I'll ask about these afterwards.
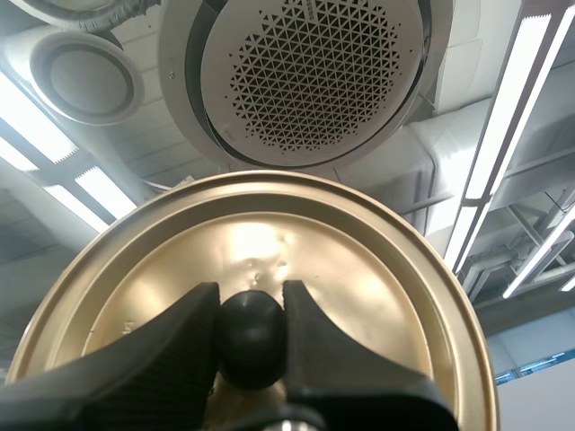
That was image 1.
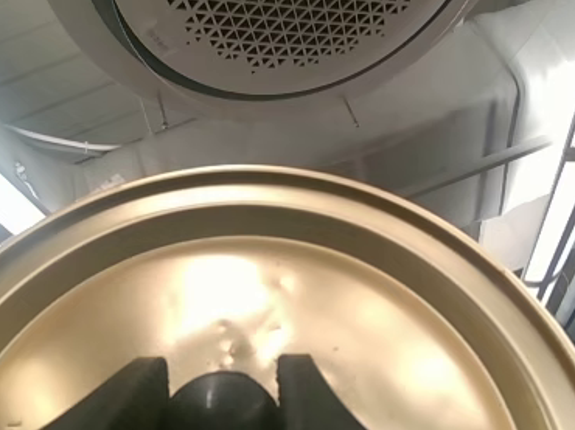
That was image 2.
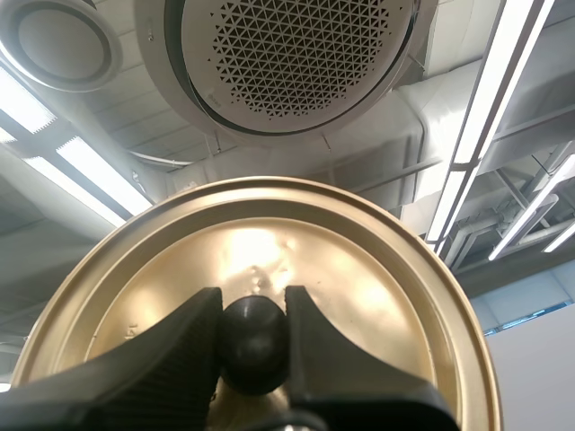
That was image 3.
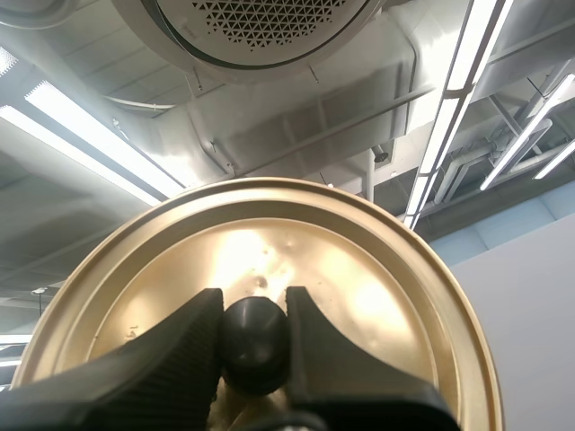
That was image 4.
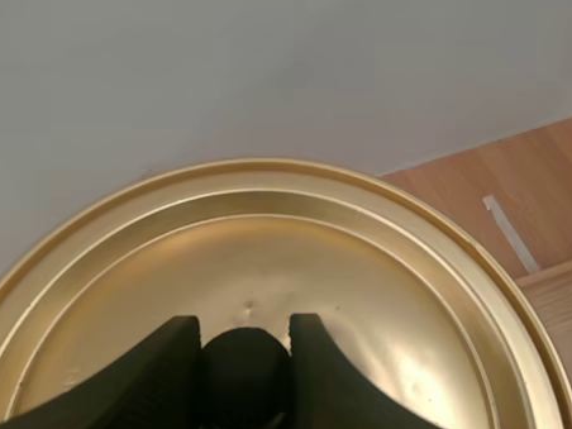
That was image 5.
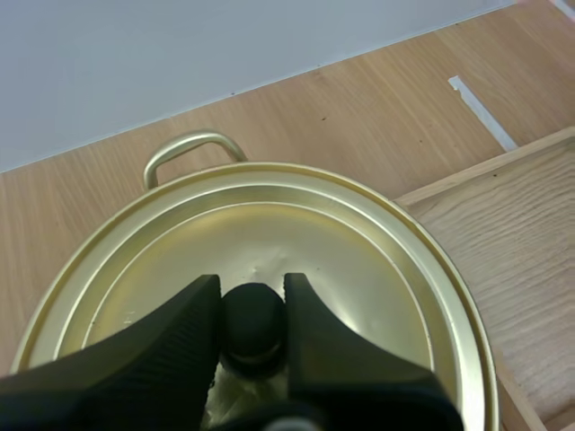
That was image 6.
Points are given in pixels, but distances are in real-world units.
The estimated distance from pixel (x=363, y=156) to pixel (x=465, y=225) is 0.3 feet.
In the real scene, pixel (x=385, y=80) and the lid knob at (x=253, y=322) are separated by 0.9 feet, point to point.
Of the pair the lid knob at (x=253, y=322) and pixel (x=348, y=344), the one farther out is the lid knob at (x=253, y=322).
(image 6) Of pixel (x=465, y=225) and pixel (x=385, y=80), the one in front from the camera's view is pixel (x=465, y=225).
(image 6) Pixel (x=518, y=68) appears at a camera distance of 1.1 feet.
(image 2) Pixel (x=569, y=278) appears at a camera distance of 15.2 feet.
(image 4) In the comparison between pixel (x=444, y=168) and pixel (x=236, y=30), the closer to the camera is pixel (x=236, y=30).
